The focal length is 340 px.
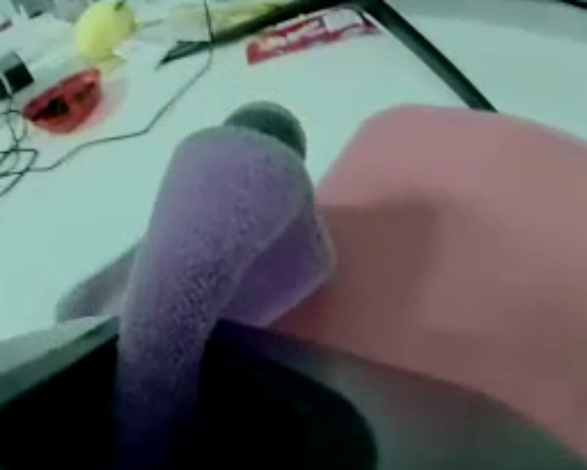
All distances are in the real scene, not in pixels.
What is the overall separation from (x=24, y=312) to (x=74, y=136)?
18.4 cm

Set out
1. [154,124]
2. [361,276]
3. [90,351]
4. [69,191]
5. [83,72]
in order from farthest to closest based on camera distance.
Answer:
[83,72] → [154,124] → [69,191] → [361,276] → [90,351]

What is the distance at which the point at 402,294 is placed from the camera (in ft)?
0.514

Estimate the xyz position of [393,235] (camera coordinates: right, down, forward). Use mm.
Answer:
(47, 1, 173)

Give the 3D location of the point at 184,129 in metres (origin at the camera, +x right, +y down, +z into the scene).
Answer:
(-0.083, -0.082, 0.256)

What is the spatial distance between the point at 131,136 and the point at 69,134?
0.083 meters

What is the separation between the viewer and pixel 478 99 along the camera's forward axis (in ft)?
0.688

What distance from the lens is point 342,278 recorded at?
0.543ft

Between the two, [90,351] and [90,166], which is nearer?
[90,351]

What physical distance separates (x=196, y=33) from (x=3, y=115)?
26.1 cm

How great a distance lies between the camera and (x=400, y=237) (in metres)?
0.172

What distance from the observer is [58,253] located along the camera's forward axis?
0.198 m

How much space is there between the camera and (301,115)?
9.59 inches

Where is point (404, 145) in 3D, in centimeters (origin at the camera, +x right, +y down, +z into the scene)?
(6.5, -4.8, 20.3)

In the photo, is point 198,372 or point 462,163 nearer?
point 198,372

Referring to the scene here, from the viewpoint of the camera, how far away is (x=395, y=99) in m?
0.234

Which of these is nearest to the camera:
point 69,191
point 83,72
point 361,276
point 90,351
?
point 90,351

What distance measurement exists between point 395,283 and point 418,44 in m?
0.183

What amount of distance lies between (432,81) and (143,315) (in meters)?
0.241

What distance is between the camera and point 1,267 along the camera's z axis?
0.193m

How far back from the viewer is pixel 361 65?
0.265m

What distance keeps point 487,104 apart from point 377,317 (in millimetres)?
147

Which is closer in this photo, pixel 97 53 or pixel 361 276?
pixel 361 276
